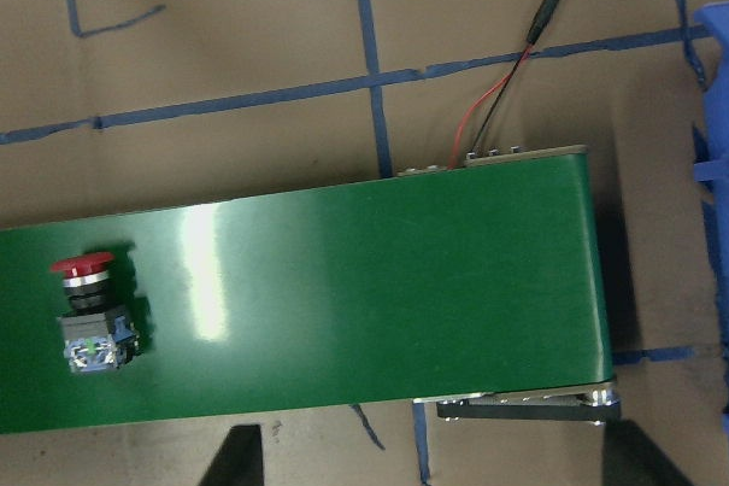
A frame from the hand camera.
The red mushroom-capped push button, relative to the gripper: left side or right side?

Left.

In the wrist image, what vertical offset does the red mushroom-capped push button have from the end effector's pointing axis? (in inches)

Up 0.5 inches.

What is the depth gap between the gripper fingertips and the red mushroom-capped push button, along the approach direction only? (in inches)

8.9 inches.

